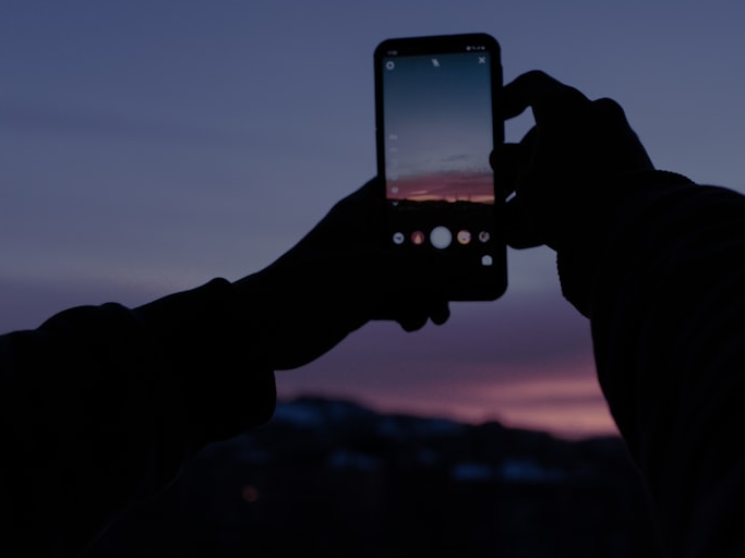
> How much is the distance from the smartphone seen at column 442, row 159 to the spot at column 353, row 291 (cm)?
10.4cm.
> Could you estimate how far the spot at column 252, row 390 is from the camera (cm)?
46.4cm.
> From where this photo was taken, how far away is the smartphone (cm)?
60.1cm.
